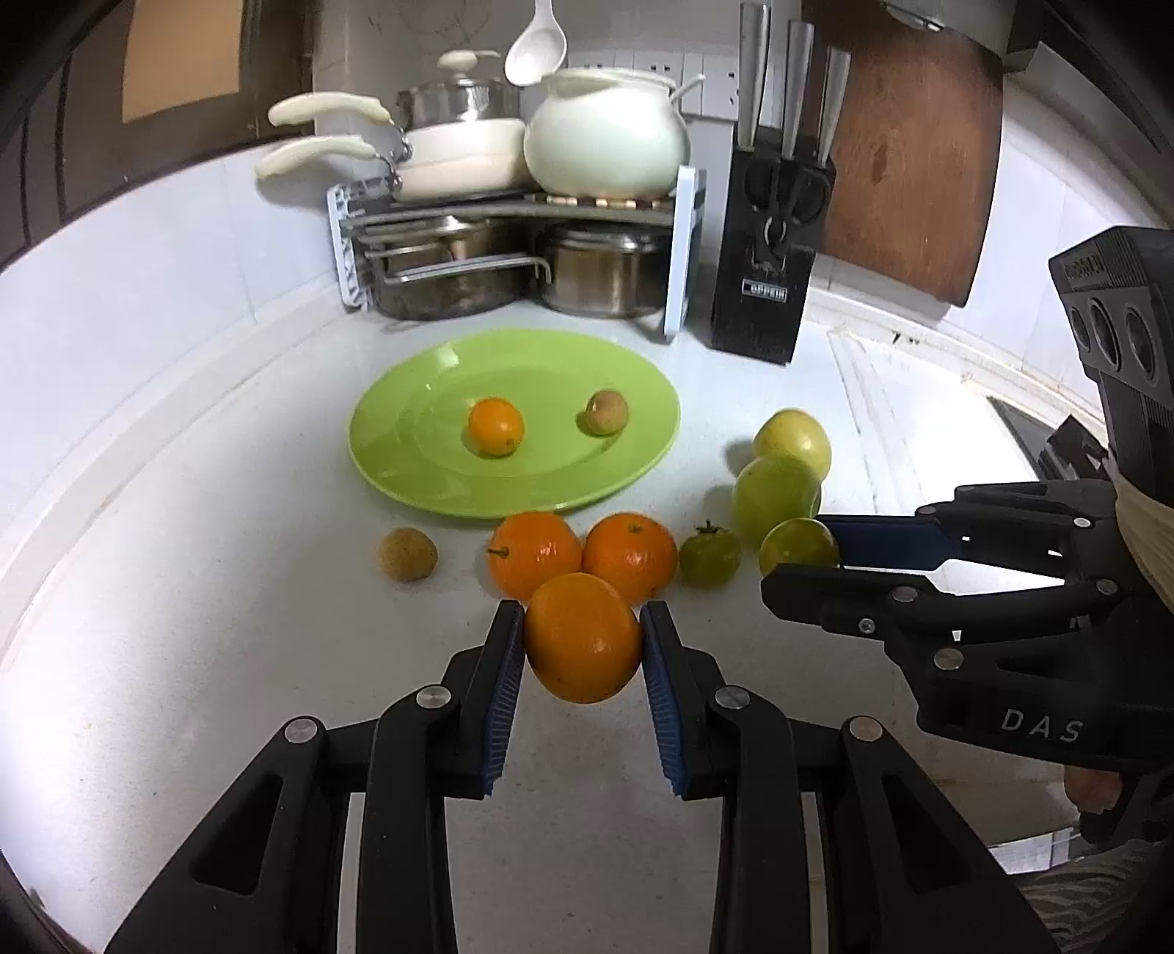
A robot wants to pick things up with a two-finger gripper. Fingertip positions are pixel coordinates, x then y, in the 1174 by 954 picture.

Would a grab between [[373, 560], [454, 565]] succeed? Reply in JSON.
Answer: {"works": true}

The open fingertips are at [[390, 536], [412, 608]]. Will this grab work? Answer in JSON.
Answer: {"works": true}

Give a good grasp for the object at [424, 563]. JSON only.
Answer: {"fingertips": [[375, 568], [449, 563]]}

